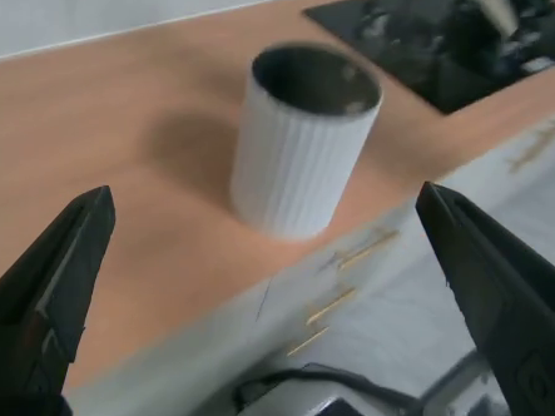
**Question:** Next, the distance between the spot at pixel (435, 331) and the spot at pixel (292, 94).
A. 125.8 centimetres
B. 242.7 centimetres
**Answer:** A

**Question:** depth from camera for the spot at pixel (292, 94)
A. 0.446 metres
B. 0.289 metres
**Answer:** A

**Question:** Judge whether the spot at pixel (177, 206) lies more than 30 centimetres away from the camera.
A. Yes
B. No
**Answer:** A

